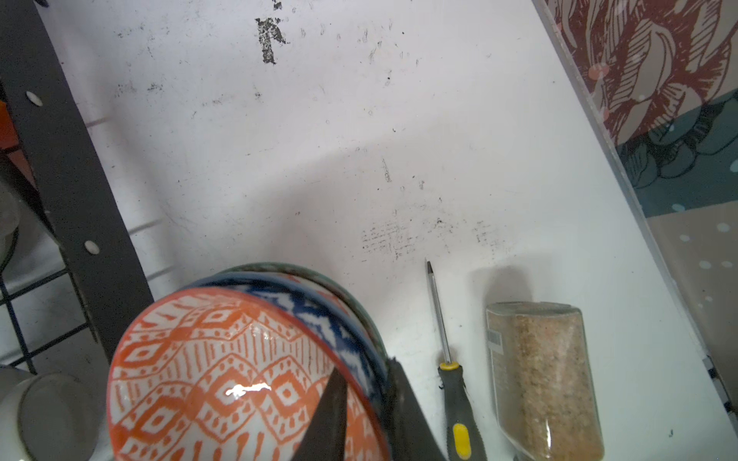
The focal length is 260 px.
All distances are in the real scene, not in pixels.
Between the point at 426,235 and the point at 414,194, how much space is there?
0.115 feet

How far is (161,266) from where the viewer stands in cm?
19.5

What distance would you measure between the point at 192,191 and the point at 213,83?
0.09 meters

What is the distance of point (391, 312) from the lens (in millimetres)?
208

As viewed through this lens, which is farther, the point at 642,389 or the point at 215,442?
the point at 642,389

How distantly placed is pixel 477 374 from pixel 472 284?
0.217ft

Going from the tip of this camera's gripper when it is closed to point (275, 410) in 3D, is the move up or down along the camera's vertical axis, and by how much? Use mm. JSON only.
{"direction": "down", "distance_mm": 30}

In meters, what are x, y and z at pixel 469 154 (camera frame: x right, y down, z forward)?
(0.094, -0.063, 0.242)

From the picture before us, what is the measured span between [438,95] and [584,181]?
161 millimetres

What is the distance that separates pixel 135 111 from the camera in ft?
0.70

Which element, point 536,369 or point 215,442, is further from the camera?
point 536,369

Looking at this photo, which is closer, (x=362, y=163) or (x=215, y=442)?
(x=215, y=442)

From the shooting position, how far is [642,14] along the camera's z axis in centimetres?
26.0

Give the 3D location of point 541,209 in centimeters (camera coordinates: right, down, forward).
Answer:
(16.0, -1.4, 24.0)

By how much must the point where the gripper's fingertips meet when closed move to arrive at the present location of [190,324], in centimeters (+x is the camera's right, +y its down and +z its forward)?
(-7.4, -1.2, 1.6)

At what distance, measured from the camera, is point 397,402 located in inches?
2.88

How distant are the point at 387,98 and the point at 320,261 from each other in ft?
0.50

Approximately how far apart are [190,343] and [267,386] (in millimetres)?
39

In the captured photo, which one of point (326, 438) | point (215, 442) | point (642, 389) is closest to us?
point (326, 438)

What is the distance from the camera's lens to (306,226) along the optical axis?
0.699 feet

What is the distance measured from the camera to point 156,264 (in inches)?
7.67

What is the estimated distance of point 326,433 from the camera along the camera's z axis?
0.208 feet

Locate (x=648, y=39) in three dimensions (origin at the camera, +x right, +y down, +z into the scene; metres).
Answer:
(0.283, -0.177, 0.260)

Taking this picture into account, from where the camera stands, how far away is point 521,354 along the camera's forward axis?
0.17 meters

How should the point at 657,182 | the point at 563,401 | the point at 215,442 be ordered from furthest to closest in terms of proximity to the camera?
the point at 657,182 → the point at 563,401 → the point at 215,442

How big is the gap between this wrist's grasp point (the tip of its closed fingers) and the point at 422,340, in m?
0.13

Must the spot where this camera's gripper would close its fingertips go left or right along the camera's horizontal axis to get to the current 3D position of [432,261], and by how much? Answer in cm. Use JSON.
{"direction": "right", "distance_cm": 5.5}
